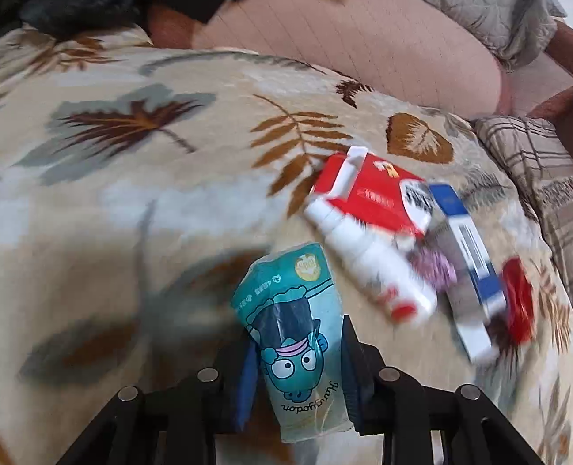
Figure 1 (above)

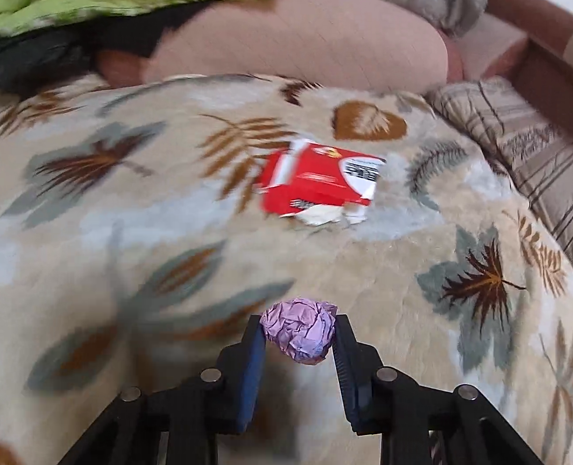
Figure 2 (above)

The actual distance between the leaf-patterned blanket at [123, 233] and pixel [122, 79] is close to 343 mm.
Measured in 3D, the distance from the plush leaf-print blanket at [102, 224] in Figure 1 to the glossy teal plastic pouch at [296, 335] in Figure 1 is 116 mm.
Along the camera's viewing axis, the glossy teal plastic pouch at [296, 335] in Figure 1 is 92 mm out.
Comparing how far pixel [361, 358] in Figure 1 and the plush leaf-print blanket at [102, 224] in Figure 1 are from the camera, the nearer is pixel [361, 358] in Figure 1.
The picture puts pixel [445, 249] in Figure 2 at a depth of 210 mm.
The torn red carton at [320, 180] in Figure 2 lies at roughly 190 mm from the camera.
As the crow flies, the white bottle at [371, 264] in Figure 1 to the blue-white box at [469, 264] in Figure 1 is 78 mm.
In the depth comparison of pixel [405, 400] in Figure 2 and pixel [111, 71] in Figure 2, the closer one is pixel [405, 400] in Figure 2.
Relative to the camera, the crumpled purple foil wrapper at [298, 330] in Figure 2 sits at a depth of 103 mm.
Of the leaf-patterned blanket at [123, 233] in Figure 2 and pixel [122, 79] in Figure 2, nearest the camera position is the leaf-patterned blanket at [123, 233] in Figure 2.
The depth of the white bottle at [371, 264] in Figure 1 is 147 mm.
